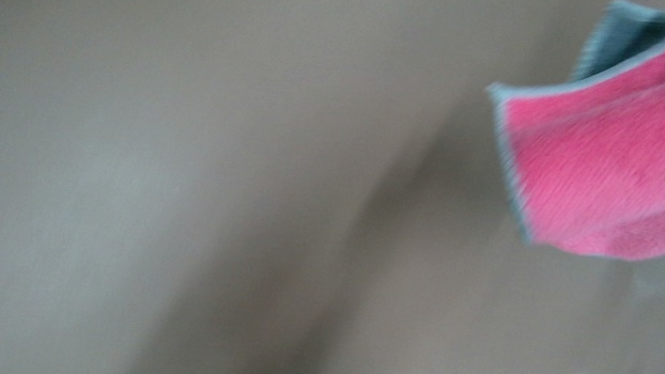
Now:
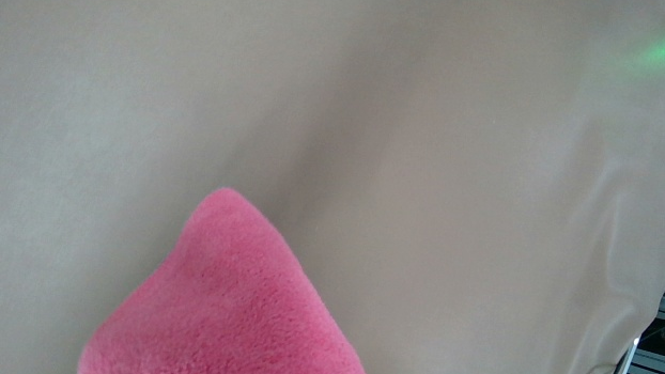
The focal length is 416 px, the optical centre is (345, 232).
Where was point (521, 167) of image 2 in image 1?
[532, 313]
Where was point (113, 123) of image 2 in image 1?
[53, 314]
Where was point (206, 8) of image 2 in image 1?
[168, 181]
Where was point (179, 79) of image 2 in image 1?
[131, 260]
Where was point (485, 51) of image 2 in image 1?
[492, 191]
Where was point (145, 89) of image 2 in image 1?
[93, 274]
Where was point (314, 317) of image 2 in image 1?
moved
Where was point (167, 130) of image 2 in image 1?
[114, 316]
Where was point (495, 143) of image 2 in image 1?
[501, 291]
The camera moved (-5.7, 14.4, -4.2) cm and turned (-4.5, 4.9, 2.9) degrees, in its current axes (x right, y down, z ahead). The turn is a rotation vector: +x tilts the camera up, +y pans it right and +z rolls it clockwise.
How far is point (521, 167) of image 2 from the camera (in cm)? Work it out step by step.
Match in image 1: (532, 313)
Lens distortion: small
With the camera's turn undone = (532, 313) rotated by (4.5, -4.9, -2.9) degrees = (492, 269)
Disparity in y = 269 - 167 = 102 px
Pixels from centre = 269 - 232 = 37 px
Depth = (focal length * move down - pixels from centre * move ahead) / disparity = (416 * 14.4 - 37 * (-4.2)) / 102 = (5990.4 - (-155.4)) / 102 = 6145.8 / 102 = 60.3 cm
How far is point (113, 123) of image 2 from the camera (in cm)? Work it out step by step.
Match in image 1: (53, 314)
Lens distortion: small
With the camera's turn undone = (53, 314) rotated by (4.5, -4.9, -2.9) degrees = (5, 301)
Disparity in y = 301 - 123 = 178 px
Pixels from centre = 301 - 232 = 69 px
Depth = (focal length * move down - pixels from centre * move ahead) / disparity = (416 * 14.4 - 69 * (-4.2)) / 178 = (5990.4 - (-289.8)) / 178 = 6280.2 / 178 = 35.3 cm
